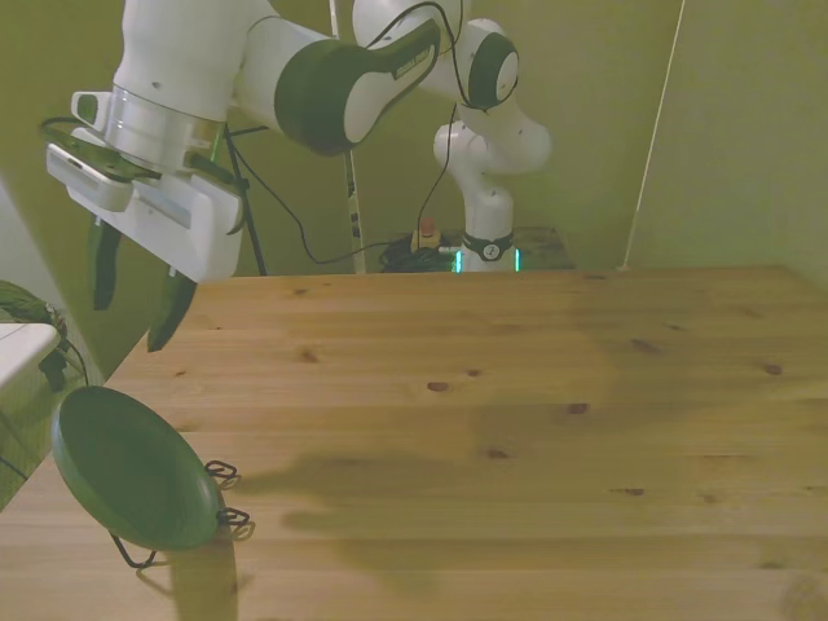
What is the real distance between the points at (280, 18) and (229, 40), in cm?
7.7
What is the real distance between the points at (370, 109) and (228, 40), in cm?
12.3
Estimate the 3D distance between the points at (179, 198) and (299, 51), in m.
0.157
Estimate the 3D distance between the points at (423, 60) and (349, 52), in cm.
15.8
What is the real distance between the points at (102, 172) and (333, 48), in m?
0.233
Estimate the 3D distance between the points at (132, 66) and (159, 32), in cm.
3.6
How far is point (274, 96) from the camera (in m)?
0.428
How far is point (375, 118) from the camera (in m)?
0.464
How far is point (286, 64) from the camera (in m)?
0.416
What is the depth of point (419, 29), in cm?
52.2
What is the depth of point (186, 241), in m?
0.411
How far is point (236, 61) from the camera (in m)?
0.405
